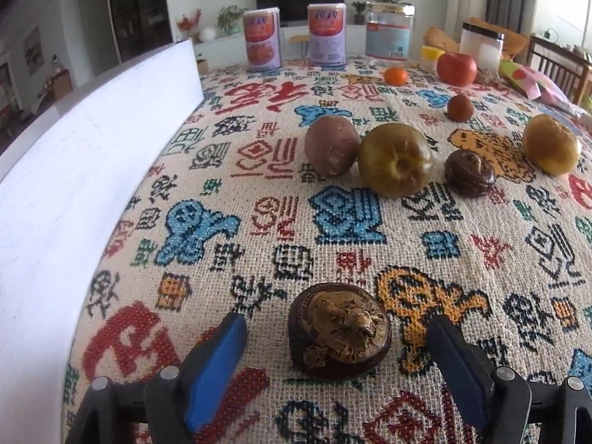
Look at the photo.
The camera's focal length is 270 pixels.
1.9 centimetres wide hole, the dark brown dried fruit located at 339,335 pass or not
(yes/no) no
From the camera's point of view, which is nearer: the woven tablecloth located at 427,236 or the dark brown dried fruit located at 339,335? the dark brown dried fruit
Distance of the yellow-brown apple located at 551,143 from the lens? 18.0 centimetres
